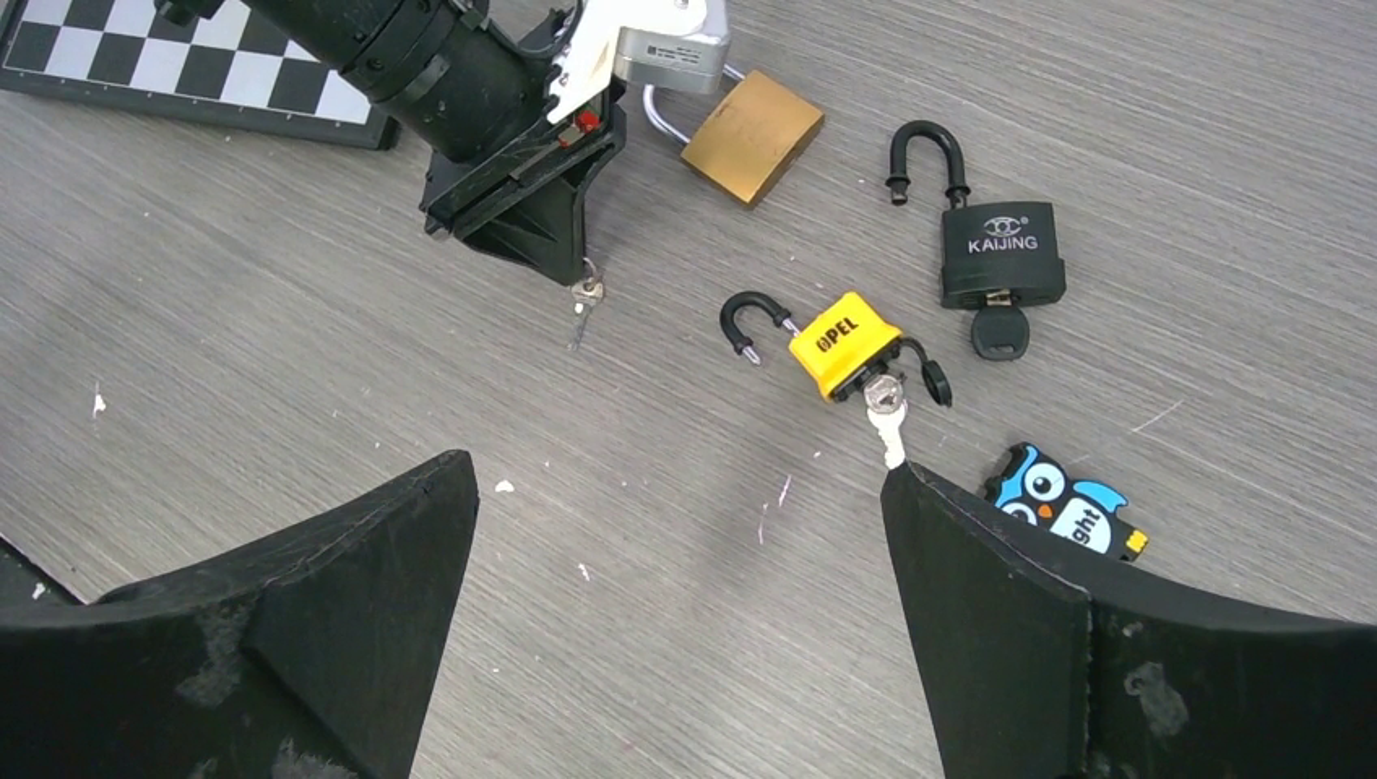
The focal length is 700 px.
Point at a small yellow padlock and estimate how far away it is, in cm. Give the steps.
Location: (848, 348)
Endpoints: (833, 401), (837, 301)
Apparent size = sqrt((837 - 833)**2 + (401 - 301)**2) = 100 px
Physical size ~ 5.1 cm
Distance = focal length * physical size / apparent size = 700 * 5.1 / 100 = 35.7 cm
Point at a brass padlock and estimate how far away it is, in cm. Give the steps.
Location: (762, 125)
Endpoints: (692, 166), (758, 72)
Apparent size = sqrt((758 - 692)**2 + (166 - 72)**2) = 115 px
Physical size ~ 6.6 cm
Distance = focal length * physical size / apparent size = 700 * 6.6 / 115 = 40.2 cm
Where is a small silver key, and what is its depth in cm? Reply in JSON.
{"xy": [590, 288], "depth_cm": 40.2}
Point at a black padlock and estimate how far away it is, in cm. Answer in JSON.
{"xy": [1001, 260], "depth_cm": 34.2}
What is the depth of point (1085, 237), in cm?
36.4
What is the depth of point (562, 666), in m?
0.367
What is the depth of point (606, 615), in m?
0.368
